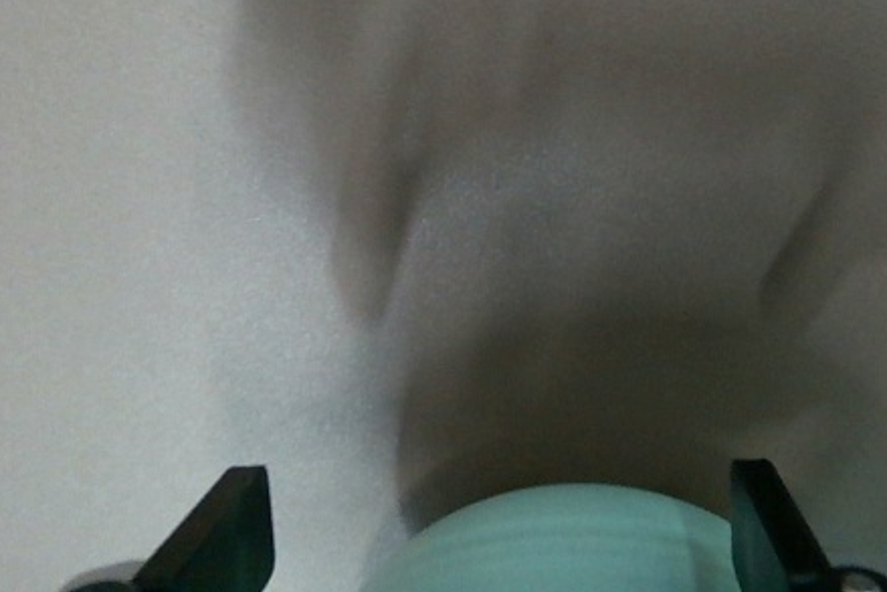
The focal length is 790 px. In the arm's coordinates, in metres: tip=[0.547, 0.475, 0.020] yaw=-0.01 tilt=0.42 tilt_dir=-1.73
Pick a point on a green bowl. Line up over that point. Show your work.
Green bowl: at (552, 578)
Where the gripper would land: (505, 471)
Error right in the image ≈ 0.012 m
Error up in the image ≈ -0.003 m
Image right, in the arm's axes = (cos(yaw), sin(yaw)) = (cos(-0.01), sin(-0.01)) = (1.000, -0.010)
Image up, in the arm's axes = (-sin(yaw), cos(yaw)) = (0.010, 1.000)
Move = error right × image right + error up × image up = 0.012 × (1.000, -0.010) + (-0.003) × (0.010, 1.000) = (0.012, -0.003) m
Target = tip + move = (0.547, 0.475) + (0.012, -0.003) = (0.559, 0.472) m
Distance to move = √(0.012² + (-0.003)²) = 0.012 m
Lined up already (within 0.02 m)? 0.012 < 0.02, so yes
